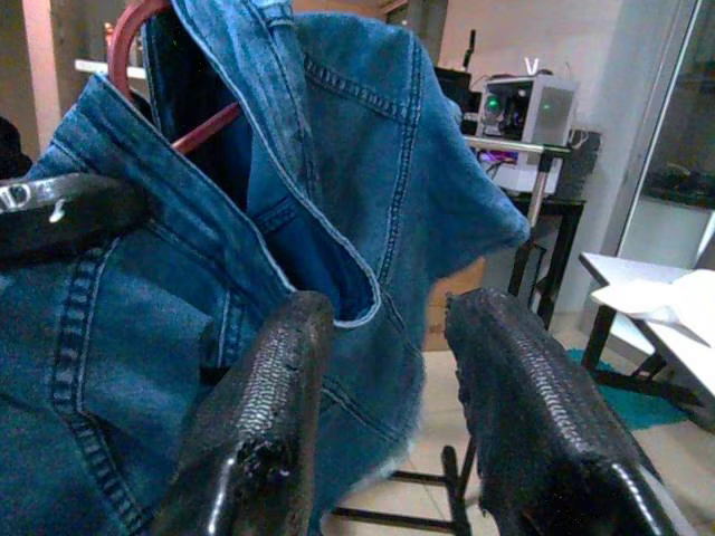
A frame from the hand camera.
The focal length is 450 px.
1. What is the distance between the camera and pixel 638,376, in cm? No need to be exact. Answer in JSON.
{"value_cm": 89}
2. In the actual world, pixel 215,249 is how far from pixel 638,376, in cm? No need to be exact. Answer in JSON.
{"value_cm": 95}
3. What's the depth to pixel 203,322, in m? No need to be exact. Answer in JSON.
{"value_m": 0.21}
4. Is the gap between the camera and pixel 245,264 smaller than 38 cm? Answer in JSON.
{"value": true}
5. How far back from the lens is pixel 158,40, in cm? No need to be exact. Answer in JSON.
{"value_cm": 22}
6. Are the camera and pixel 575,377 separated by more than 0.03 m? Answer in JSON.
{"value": true}
